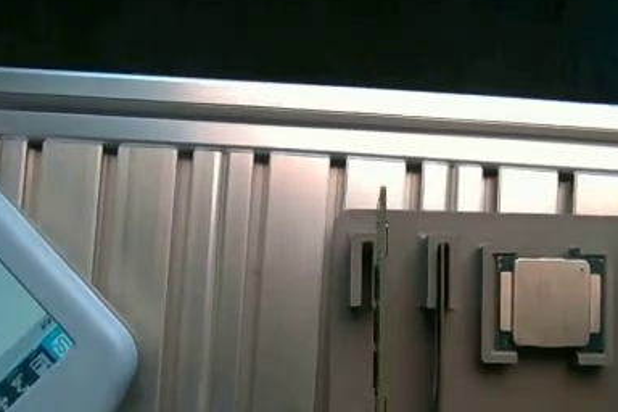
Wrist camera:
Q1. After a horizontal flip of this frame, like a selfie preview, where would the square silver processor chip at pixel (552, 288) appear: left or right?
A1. Left.

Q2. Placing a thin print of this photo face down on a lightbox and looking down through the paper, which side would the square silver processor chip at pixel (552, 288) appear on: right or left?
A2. Left.

